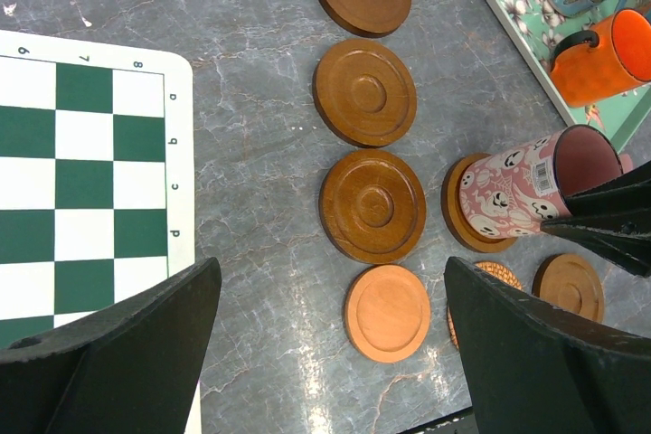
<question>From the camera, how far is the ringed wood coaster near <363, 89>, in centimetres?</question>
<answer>About 38.5 cm from the camera.</answer>
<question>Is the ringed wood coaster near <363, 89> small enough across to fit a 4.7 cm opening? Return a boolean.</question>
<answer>False</answer>
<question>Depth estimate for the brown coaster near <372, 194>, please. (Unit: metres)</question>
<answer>The camera is 0.374 m from the brown coaster near <372, 194>.</answer>
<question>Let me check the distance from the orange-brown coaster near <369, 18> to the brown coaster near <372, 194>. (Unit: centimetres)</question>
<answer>~18.1 cm</answer>
